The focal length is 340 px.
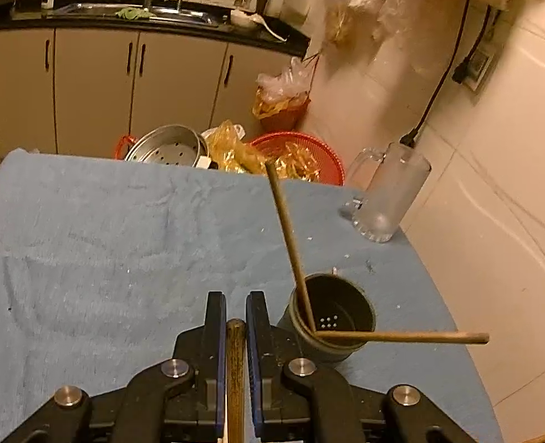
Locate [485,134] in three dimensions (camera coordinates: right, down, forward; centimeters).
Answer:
(41.6, -16.1, 54.7)

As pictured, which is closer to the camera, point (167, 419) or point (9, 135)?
point (167, 419)

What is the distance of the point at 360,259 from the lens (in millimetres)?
507

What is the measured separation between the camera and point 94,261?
35.3 centimetres

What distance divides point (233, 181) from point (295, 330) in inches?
13.30

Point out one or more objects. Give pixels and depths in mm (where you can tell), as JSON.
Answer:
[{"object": "dark round holder", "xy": [334, 322]}, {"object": "blue towel-covered table", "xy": [76, 266], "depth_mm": 338}]

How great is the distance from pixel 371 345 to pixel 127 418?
1.253 ft

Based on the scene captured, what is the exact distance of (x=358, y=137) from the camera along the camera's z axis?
0.979 m

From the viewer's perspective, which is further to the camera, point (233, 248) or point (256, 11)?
point (256, 11)

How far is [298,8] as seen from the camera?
1.375m

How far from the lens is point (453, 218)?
2.058 ft

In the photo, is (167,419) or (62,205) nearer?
(167,419)

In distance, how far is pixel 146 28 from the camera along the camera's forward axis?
1.125 meters

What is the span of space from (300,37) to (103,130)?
997 mm

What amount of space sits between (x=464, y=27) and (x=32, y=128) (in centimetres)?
169.7

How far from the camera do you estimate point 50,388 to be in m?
0.231

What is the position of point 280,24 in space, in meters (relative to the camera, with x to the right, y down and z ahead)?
(0.067, -0.987, 1.513)

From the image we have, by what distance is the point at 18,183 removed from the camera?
39.2 centimetres
